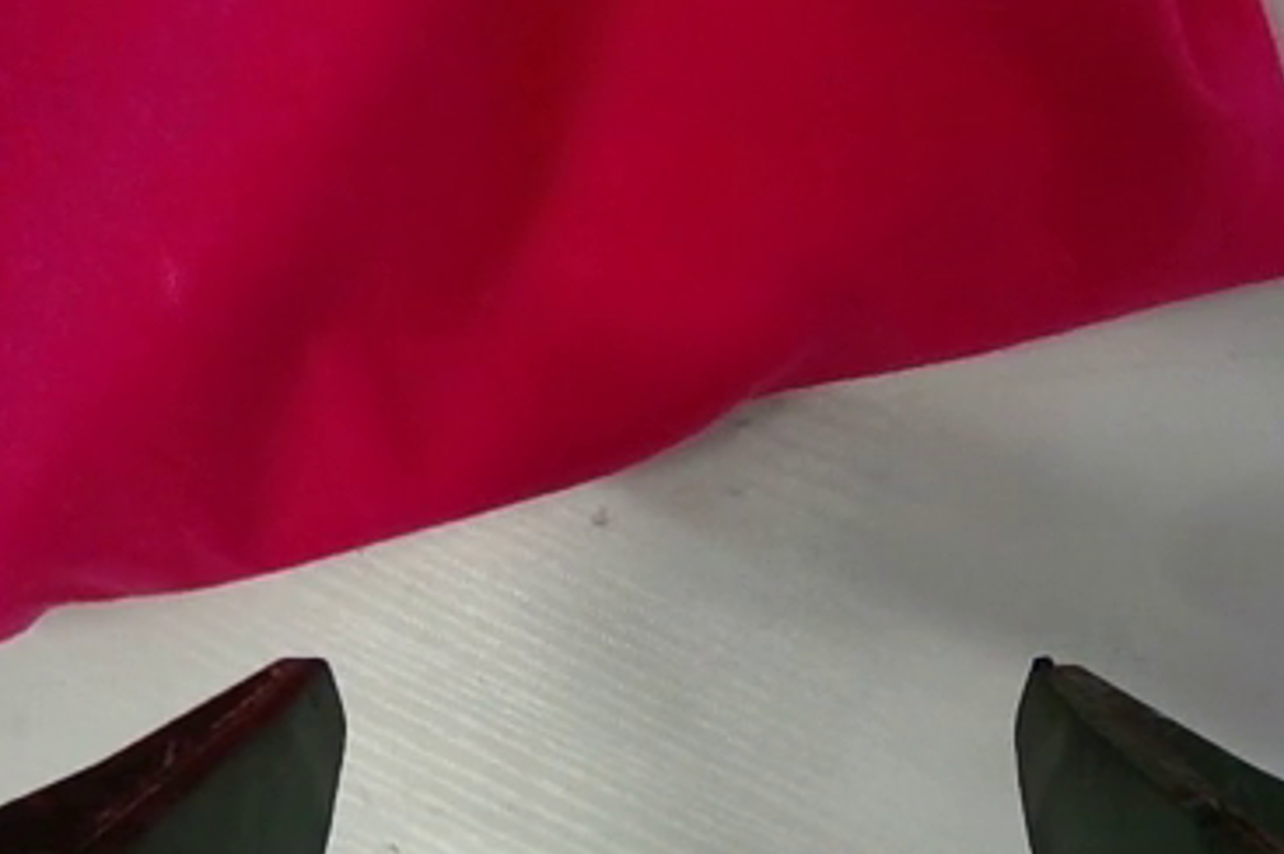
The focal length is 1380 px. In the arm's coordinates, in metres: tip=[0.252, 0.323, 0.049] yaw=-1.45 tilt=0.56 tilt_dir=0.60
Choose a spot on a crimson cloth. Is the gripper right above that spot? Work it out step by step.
Crimson cloth: pixel (288, 110)
Where the gripper would land: (764, 541)
Error right in the picture ≈ -0.047 m
Error up in the picture ≈ 0.059 m
Picture right, in the arm's axes = (cos(yaw), sin(yaw)) = (cos(-1.45), sin(-1.45)) = (0.121, -0.993)
Picture up, in the arm's axes = (-sin(yaw), cos(yaw)) = (0.993, 0.121)
Move = error right * picture right + error up * picture up = -0.047 * (0.121, -0.993) + 0.059 * (0.993, 0.121) = (0.053, 0.054) m
Goal = tip + move = (0.252, 0.323) + (0.053, 0.054) = (0.305, 0.377) m
Length of the move = sqrt(0.053^2 + 0.054^2) = 0.076 m
Lined up (within 0.02 m)? 0.076 >= 0.02, so no
